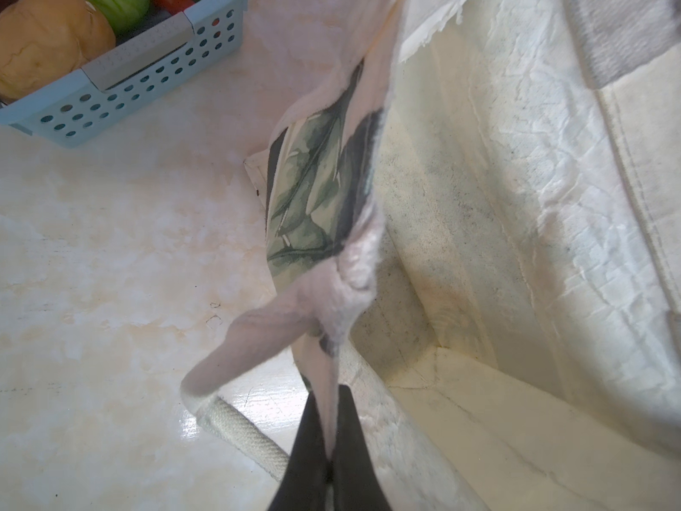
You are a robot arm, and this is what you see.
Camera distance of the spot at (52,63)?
Approximately 6.8 in.
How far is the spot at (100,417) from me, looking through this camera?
Approximately 9.7 in.
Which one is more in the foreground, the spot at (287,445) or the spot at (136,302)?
The spot at (136,302).
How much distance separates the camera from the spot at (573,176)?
Approximately 6.7 in.
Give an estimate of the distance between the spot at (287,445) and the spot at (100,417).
Approximately 6.8 in.
